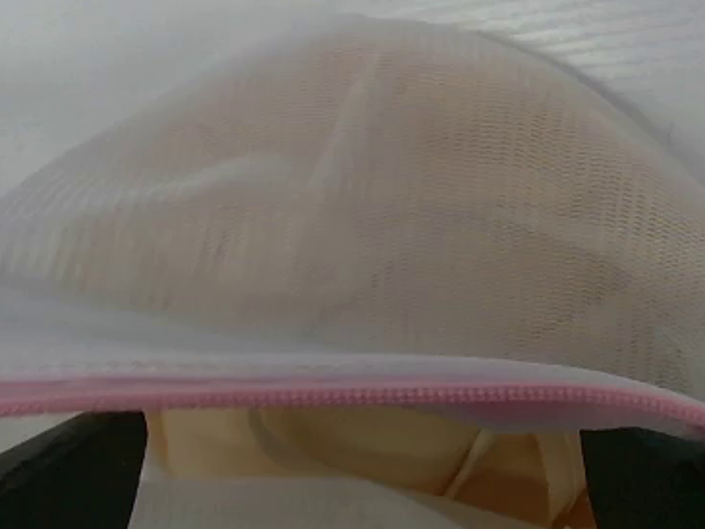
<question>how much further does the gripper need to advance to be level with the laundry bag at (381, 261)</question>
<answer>2.1in.</answer>
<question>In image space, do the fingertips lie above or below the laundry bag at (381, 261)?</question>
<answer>Below.</answer>
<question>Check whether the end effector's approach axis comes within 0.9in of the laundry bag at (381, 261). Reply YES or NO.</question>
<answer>YES.</answer>
